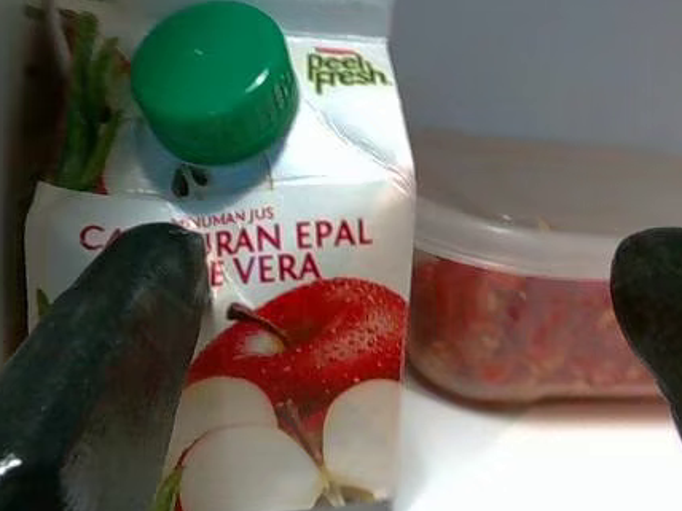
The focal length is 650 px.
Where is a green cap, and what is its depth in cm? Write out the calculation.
Location: (212, 81)
Opposite edges: (181, 12), (253, 154)
Apparent size = sqrt((253 - 181)**2 + (154 - 12)**2) = 159 px
True size ~ 2.4 cm
Depth = focal length * true size / apparent size = 650 * 2.4 / 159 = 9.8 cm
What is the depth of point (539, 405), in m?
0.184
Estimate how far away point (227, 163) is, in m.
0.102
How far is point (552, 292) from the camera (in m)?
0.147
